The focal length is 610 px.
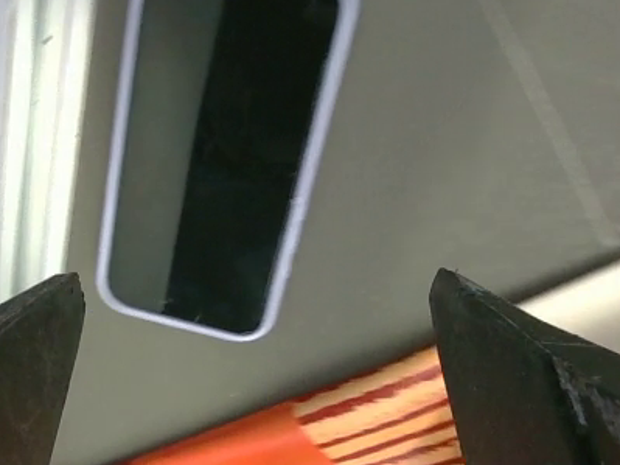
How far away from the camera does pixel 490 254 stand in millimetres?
243

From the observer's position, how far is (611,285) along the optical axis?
0.786 ft

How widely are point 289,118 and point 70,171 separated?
0.10 meters

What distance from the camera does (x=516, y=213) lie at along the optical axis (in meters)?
0.24

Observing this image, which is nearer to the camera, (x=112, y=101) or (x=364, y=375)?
(x=112, y=101)

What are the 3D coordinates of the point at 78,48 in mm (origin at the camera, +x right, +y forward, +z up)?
(-88, 221, 70)

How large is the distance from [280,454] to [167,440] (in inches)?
2.23

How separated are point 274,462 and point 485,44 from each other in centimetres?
20.0

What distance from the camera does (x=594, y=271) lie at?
0.24m

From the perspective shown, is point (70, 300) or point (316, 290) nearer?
point (70, 300)

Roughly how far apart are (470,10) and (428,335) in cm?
12.7

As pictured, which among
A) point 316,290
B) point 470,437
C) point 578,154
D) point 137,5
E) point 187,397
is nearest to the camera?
point 470,437

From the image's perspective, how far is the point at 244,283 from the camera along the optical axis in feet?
0.80

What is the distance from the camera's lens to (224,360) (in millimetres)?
271

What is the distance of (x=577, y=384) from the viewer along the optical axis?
3.36 inches

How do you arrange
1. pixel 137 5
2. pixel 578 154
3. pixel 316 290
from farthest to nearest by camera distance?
pixel 316 290
pixel 578 154
pixel 137 5

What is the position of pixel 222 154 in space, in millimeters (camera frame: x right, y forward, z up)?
(-33, 225, 29)

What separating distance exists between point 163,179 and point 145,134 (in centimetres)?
1.9

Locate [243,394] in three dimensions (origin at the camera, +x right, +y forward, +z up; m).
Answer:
(-0.031, 0.277, -0.073)

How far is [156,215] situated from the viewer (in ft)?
0.77

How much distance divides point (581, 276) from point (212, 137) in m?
0.15

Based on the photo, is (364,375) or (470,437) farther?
(364,375)

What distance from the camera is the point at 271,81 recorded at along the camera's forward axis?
0.701 feet
